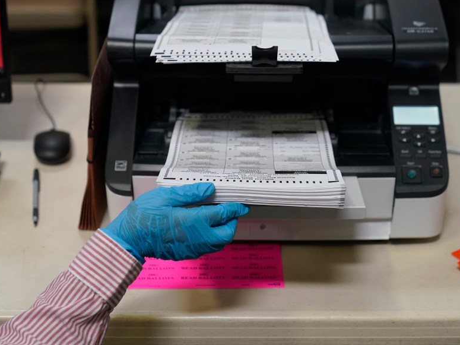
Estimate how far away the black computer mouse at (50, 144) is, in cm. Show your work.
Edge pixels: (33, 146), (71, 146)
Physical size across the view ~ 7.1 cm
Size in pixels = 71 - 33 = 38 px
Focal length ~ 550 px
Depth = focal length * physical size / size in pixels = 550 * 7.1 / 38 = 102.8 cm
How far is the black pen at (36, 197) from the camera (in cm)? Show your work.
Edge pixels: (36, 168), (36, 226)
Physical size across the view ~ 10.3 cm
Size in pixels = 226 - 168 = 58 px
Depth = focal length * physical size / size in pixels = 550 * 10.3 / 58 = 97.7 cm
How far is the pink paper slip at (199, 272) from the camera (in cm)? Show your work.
Edge pixels: (143, 267), (282, 265)
Physical size across the view ~ 21.1 cm
Size in pixels = sqrt((282 - 143)**2 + (267 - 265)**2) = 139 px
Depth = focal length * physical size / size in pixels = 550 * 21.1 / 139 = 83.5 cm
